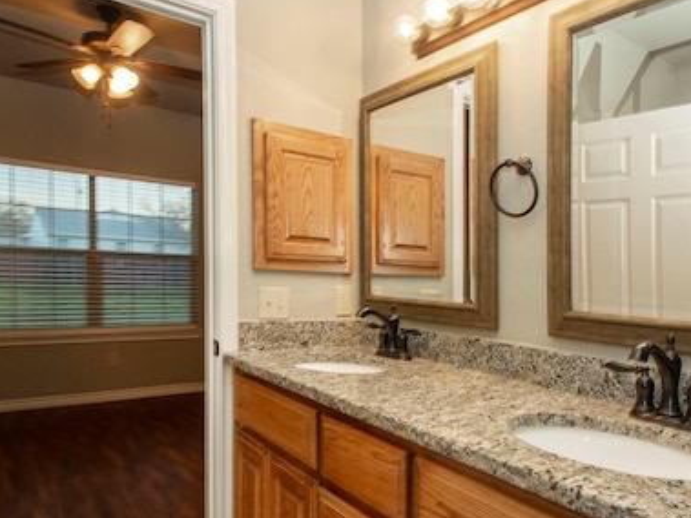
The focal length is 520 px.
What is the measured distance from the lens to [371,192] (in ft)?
6.57

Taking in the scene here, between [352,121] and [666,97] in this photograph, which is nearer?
[666,97]

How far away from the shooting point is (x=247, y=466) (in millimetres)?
1667

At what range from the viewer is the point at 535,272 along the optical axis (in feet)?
4.53

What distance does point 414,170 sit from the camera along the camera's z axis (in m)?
1.84

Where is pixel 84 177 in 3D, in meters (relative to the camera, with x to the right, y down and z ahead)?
(-2.22, -0.69, 4.85)

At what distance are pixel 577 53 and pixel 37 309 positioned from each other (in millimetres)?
4728

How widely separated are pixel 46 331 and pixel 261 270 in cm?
361

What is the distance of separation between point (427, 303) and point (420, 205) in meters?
0.35

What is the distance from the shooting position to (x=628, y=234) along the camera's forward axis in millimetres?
1161

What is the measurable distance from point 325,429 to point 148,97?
3.43 m

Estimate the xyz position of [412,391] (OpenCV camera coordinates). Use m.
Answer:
(0.17, 0.32, 1.23)

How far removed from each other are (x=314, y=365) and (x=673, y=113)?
1225 millimetres

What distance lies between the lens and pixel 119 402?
491cm

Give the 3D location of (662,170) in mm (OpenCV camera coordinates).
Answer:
(713, -198, 1106)

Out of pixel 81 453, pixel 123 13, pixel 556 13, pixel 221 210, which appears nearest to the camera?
pixel 556 13

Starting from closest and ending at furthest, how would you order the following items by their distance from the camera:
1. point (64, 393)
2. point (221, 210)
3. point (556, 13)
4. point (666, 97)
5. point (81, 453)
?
point (666, 97)
point (556, 13)
point (221, 210)
point (81, 453)
point (64, 393)

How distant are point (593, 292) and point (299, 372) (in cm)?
80

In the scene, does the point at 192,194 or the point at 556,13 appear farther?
the point at 192,194

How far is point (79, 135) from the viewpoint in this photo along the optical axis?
15.8ft

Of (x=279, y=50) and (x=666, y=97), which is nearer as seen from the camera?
(x=666, y=97)

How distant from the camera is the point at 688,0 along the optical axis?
3.51 feet

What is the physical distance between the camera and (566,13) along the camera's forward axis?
51.0 inches
